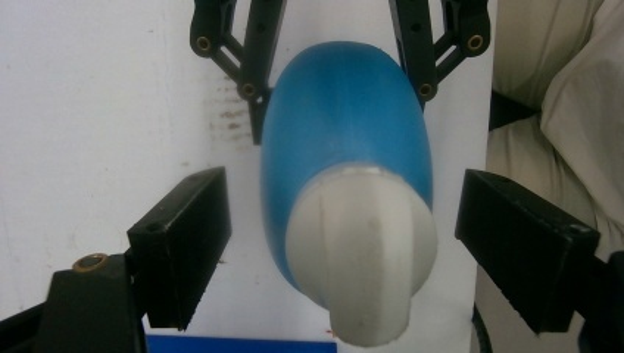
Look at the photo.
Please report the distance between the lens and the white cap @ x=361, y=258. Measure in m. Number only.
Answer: 0.06
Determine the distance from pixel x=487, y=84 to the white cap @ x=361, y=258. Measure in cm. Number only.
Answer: 29
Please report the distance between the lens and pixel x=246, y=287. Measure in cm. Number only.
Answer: 32
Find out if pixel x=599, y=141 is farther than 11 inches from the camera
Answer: Yes
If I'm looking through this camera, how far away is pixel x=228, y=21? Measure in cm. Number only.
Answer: 12
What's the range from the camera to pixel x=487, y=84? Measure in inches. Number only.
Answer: 11
